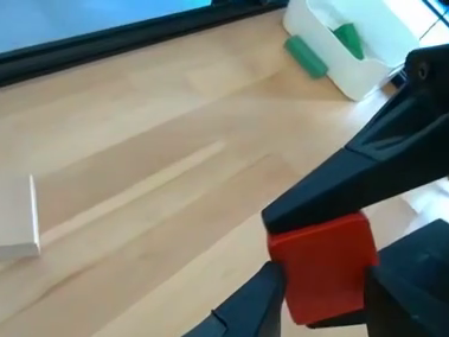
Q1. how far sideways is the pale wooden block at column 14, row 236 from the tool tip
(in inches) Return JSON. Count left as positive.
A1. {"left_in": 8.2}

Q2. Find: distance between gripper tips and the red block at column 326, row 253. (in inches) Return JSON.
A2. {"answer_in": 0.4}

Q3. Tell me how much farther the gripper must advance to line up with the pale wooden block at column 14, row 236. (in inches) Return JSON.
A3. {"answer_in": 6.5}

